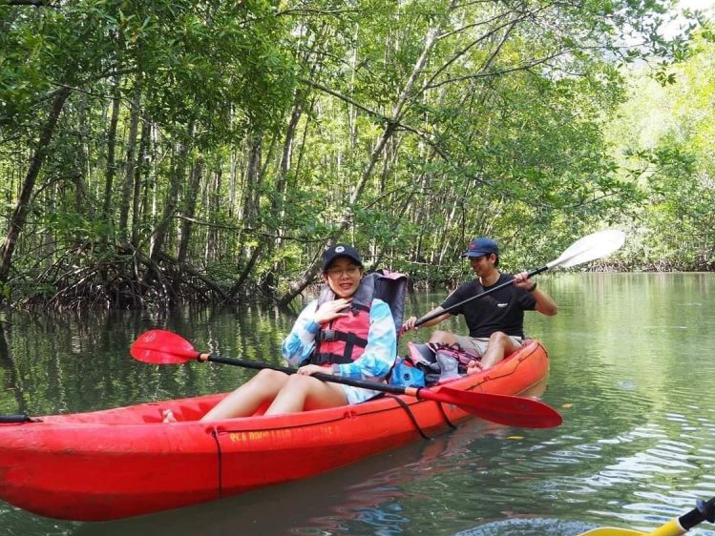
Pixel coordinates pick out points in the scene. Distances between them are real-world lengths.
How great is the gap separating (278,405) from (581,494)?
1562 mm

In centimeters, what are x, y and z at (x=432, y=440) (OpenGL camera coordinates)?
(48, -109, -462)

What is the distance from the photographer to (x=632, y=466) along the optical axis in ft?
13.1

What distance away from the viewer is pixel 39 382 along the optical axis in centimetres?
656

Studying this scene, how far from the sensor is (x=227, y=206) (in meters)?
19.4

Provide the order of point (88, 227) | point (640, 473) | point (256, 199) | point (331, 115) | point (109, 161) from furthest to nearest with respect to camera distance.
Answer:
point (331, 115) > point (256, 199) > point (109, 161) > point (88, 227) > point (640, 473)

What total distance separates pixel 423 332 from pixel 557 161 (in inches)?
262

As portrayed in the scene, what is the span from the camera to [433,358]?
5.68m

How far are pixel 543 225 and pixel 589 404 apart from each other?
525cm

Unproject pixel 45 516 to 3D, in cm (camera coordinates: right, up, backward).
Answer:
(-128, -102, -294)

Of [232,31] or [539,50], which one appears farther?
[539,50]

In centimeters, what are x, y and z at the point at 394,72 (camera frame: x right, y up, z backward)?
(58, 302, -1124)

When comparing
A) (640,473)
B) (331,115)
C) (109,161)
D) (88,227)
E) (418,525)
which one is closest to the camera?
(418,525)

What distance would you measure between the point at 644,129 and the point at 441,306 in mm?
42278

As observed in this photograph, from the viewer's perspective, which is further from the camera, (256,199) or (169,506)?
(256,199)

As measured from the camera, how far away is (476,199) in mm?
11941

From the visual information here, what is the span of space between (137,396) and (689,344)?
6489mm

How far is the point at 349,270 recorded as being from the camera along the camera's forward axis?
13.6ft

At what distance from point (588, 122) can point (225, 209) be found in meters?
9.43

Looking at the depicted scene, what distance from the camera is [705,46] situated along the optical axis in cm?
2440

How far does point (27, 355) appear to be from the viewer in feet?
27.2

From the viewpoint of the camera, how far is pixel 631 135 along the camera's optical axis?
41543 mm

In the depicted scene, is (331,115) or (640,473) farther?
(331,115)
